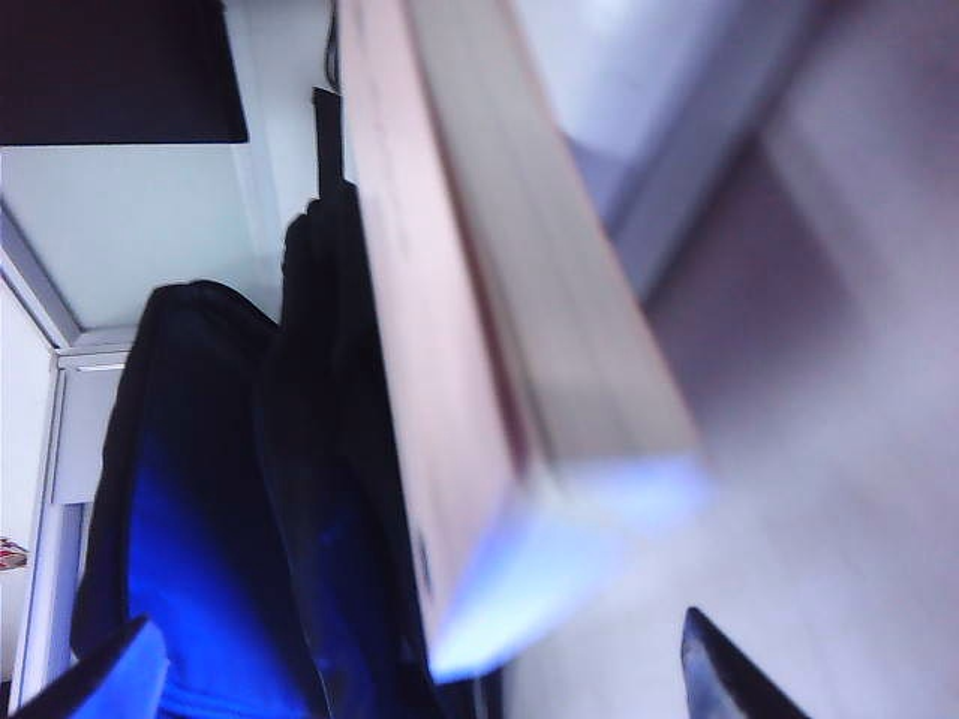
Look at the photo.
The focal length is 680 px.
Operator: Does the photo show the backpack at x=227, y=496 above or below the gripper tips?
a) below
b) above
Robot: b) above
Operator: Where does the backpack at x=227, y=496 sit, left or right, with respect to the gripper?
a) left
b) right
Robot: a) left
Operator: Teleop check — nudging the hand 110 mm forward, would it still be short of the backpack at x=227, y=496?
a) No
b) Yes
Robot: b) Yes
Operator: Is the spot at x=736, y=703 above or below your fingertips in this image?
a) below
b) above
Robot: a) below
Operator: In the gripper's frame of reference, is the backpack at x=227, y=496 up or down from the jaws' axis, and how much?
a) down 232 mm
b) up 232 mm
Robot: a) down 232 mm
